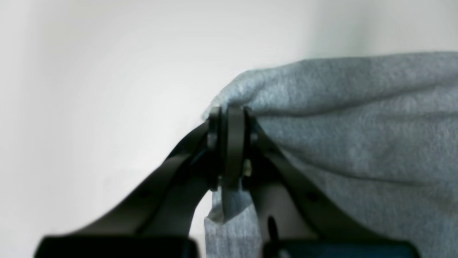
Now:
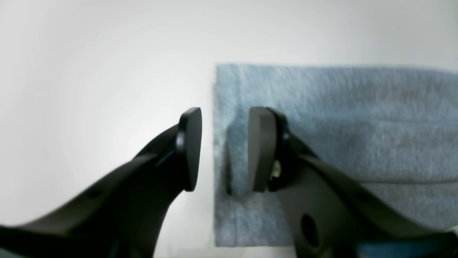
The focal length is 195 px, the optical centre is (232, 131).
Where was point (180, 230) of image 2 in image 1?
out of view
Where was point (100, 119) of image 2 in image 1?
out of view
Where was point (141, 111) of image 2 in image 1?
out of view
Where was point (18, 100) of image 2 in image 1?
out of view
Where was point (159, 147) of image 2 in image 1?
on the gripper
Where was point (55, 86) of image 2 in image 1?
out of view
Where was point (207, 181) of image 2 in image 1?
out of view
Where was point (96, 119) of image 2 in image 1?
out of view
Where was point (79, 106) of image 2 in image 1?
out of view
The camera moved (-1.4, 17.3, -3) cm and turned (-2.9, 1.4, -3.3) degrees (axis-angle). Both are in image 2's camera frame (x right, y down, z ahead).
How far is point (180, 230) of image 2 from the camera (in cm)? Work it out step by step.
Match in image 1: out of view, so can't triangulate
Estimated depth ~ 19.4 cm
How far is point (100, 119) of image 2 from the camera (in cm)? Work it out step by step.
Match in image 1: out of view, so can't triangulate
Estimated depth ~ 19.2 cm
